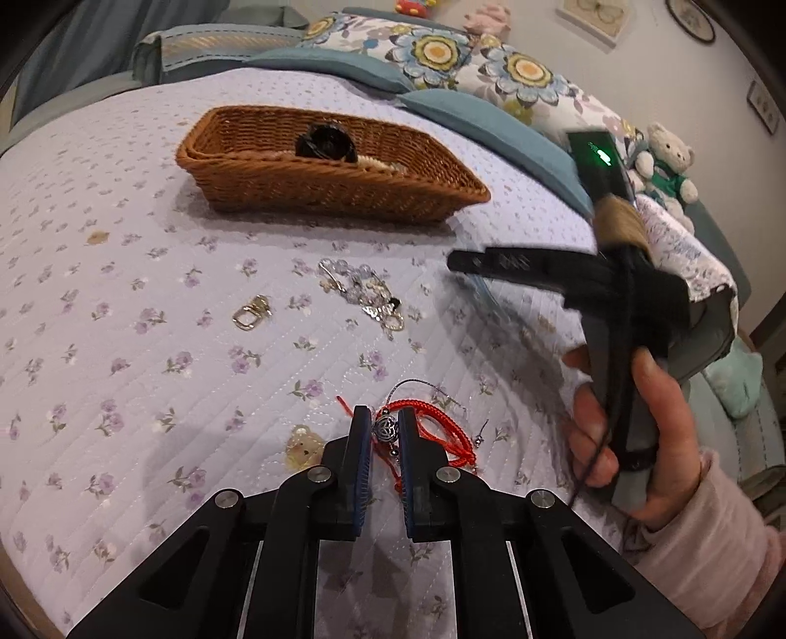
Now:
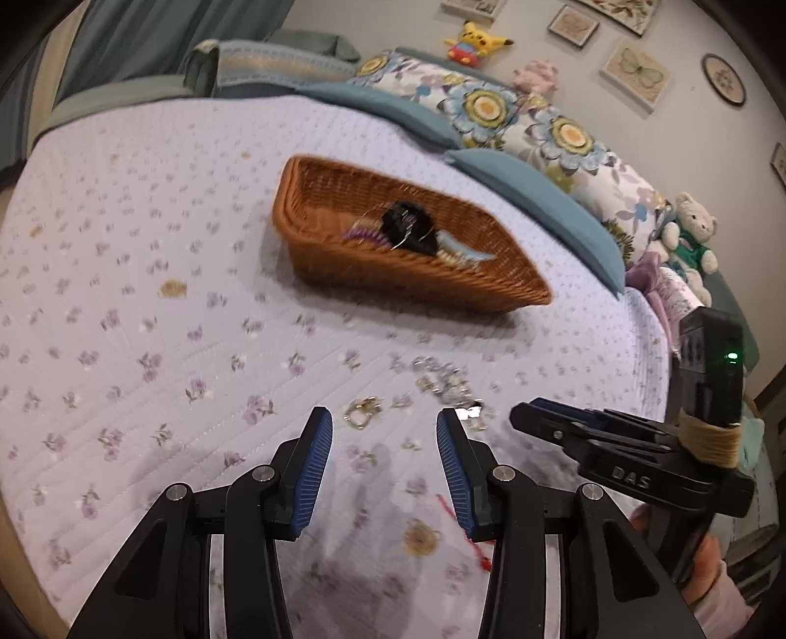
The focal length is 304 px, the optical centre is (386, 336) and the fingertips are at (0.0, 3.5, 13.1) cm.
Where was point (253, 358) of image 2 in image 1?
[153, 278]
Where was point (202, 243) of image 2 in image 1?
[128, 199]
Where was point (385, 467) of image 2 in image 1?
[271, 368]
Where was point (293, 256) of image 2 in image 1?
[205, 190]
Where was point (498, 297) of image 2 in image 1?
[427, 199]
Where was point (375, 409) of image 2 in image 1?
[265, 309]
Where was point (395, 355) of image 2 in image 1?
[299, 261]
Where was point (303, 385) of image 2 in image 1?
[196, 294]
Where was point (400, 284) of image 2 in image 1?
[312, 199]
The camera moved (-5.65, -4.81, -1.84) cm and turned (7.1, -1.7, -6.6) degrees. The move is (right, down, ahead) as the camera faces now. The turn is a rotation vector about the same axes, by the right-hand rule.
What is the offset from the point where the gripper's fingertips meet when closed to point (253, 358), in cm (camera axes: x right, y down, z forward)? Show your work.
Same point in image 1: (153, 278)
Lens distortion: too large to triangulate
Estimated depth ~ 17.5 cm
Right of the camera ~ -8.2 cm
Down from the camera ~ 1.4 cm
From the fingertips = (right, down, depth) - fingertips = (-8.2, 1.4, 17.5) - (0.0, 3.5, 13.1) = (-8.2, -2.1, 4.4) cm
Is that point where the fingertips would close? no
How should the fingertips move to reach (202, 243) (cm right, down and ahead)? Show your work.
Same point in image 1: (128, 199)
Lens distortion: too large to triangulate
Estimated depth ~ 22.0 cm
Right of the camera ~ -16.0 cm
Down from the camera ~ -8.0 cm
From the fingertips = (right, down, depth) - fingertips = (-16.0, -8.0, 22.0) - (0.0, 3.5, 13.1) = (-16.0, -11.5, 8.9) cm
Is that point where the fingertips would close? no
